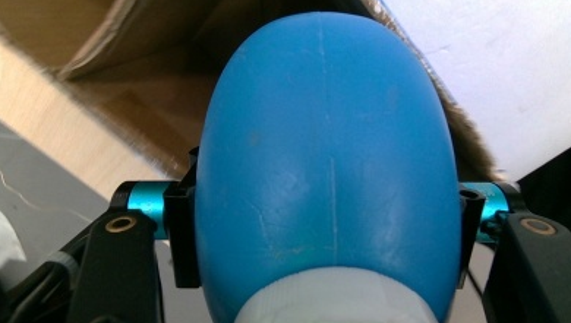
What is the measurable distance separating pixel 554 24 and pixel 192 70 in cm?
27.6

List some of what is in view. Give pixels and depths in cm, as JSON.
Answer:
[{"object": "bottle", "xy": [330, 164], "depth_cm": 6.7}]

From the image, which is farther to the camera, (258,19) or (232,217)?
(258,19)

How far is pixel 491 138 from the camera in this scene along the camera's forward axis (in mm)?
286

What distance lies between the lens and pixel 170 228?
8.2 centimetres

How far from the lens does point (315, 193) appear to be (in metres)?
0.066

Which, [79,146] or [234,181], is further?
[79,146]

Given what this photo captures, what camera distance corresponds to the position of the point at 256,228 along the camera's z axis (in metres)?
0.066

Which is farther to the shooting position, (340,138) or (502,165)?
(502,165)

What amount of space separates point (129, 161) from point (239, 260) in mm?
307

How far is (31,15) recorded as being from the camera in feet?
0.438

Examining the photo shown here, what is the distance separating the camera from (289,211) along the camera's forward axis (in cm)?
6.5

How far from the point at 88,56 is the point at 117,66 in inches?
1.60

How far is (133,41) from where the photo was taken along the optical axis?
146 millimetres

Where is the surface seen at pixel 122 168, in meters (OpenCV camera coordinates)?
(-0.175, 0.008, 0.336)

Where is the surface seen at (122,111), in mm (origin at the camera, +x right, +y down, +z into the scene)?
(-70, -21, 134)

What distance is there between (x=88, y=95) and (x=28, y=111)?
26.3 cm

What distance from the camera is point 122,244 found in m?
0.065
